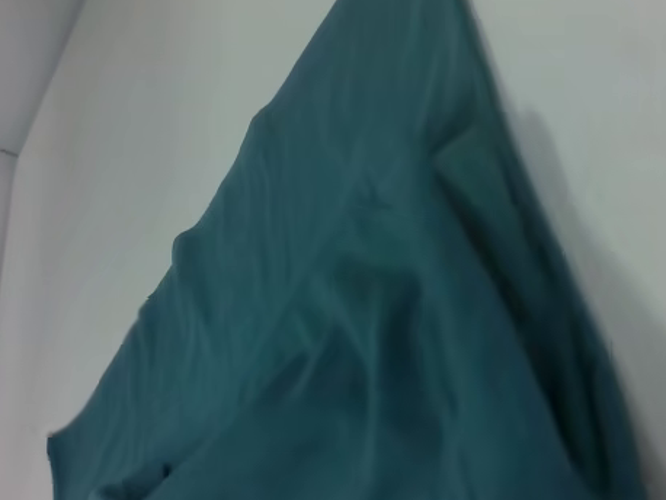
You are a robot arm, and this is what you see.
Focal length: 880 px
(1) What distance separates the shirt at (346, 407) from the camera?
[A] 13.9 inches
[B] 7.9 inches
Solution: A
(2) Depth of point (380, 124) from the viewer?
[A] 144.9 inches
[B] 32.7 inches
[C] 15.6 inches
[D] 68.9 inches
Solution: C
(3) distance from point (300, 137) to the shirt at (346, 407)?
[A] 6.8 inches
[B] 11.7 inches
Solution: A
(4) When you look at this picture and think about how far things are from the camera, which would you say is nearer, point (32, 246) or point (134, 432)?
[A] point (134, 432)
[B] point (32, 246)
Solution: A
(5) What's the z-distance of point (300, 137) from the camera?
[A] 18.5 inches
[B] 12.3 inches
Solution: A
